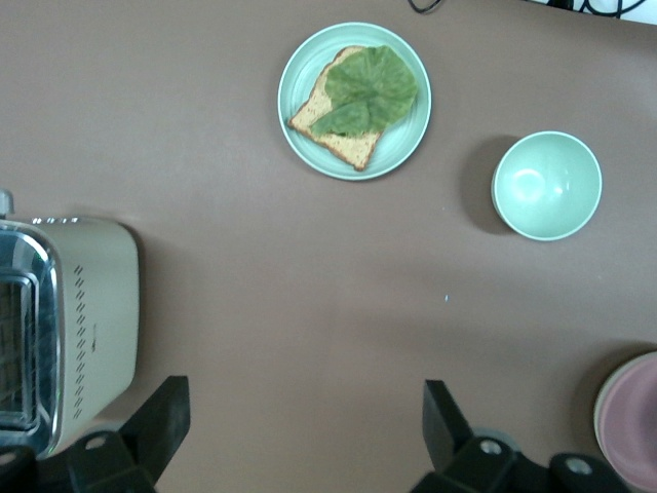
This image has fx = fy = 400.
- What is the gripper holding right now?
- Nothing
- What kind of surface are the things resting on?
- A plain grayish-brown tabletop
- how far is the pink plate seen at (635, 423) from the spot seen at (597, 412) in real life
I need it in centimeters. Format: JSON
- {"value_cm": 5.3}
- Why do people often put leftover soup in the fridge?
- Keeping it cold slows the growth of germs, so it stays safe to eat for longer.
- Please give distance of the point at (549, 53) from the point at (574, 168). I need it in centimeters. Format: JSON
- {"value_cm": 16.1}
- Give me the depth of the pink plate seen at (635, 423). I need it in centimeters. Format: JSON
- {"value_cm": 54.1}
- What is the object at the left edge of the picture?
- It looks like a cream-colored toaster or toaster oven with a shiny metal front.
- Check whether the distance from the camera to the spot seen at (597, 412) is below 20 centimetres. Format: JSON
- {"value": false}
